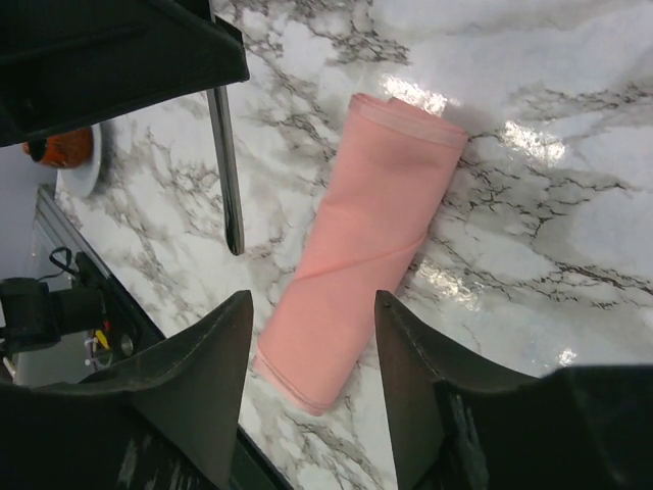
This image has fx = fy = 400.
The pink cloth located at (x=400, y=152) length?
24.3 cm
